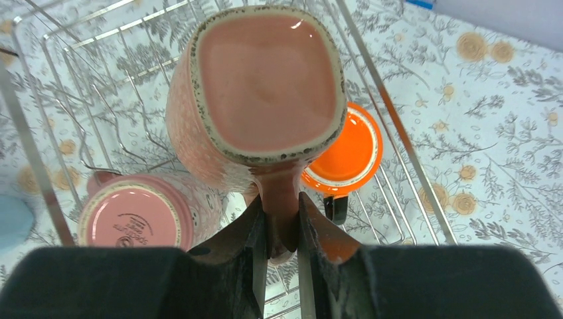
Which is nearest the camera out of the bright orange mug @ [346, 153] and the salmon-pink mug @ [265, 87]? The salmon-pink mug
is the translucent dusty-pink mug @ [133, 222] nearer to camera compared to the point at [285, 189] Nope
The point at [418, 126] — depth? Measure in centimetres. 36 cm
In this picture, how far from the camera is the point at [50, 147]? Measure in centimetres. 35 cm
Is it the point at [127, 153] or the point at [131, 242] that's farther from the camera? The point at [127, 153]
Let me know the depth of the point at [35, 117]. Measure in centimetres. 36 cm
